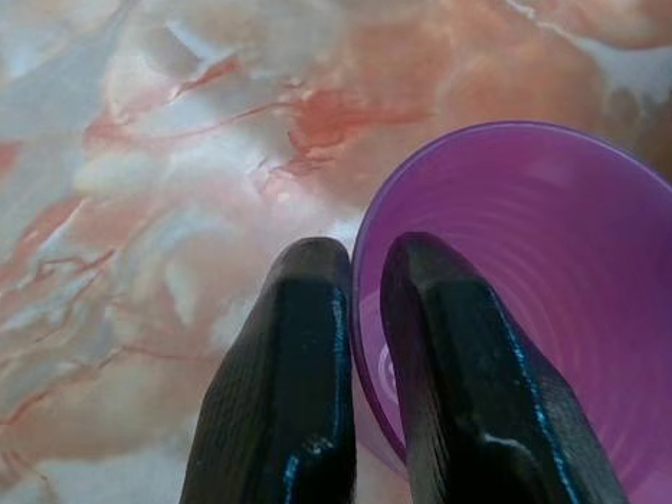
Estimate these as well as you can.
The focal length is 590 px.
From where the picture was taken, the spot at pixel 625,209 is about 0.133 metres away.
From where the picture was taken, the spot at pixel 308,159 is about 0.204 metres away.
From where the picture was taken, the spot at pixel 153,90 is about 0.216 metres away.
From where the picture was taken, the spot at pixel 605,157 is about 0.130 metres away.
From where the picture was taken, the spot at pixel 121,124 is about 0.210 metres away.
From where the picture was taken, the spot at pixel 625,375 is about 0.138 metres away.
